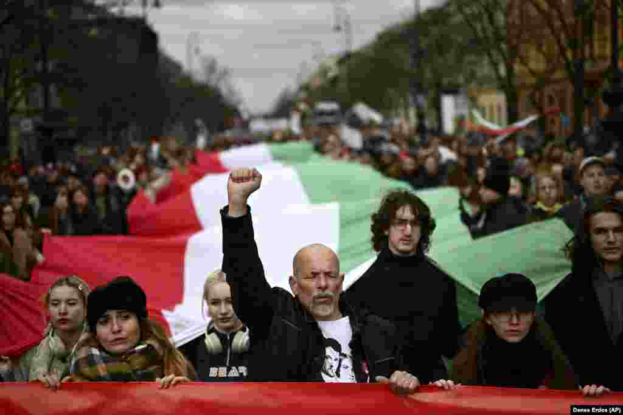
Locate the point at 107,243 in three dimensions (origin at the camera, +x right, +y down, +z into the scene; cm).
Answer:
(-176, 31, 1024)

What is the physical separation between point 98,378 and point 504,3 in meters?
34.2

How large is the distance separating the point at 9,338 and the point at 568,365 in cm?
350

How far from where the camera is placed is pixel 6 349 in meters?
6.44

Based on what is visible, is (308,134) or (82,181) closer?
(82,181)

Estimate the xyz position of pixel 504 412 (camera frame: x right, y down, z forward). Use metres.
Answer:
(0.69, 0.73, 4.23)

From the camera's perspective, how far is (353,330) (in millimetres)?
4348

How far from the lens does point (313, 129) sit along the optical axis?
60.3 meters

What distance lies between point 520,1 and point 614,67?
1200cm

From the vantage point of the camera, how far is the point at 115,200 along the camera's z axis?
16.1 meters

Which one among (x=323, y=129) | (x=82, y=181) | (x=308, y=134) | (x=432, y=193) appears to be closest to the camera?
(x=432, y=193)

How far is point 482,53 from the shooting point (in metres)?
43.2

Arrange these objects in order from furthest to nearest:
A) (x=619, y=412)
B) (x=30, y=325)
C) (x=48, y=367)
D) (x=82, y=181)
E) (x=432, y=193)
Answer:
(x=82, y=181) → (x=432, y=193) → (x=30, y=325) → (x=48, y=367) → (x=619, y=412)

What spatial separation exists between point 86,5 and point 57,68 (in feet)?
39.2

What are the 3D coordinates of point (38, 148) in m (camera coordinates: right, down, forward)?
(-8.80, -1.90, 38.22)

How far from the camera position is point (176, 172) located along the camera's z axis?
20859 millimetres

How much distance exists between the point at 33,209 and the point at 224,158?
8093 millimetres

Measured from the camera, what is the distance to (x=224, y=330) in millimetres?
5918

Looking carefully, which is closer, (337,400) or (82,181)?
(337,400)

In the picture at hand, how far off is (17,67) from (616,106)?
1225cm

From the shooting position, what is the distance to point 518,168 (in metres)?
14.0

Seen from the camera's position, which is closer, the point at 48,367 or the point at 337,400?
the point at 337,400

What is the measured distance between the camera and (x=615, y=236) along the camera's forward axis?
5.53 meters
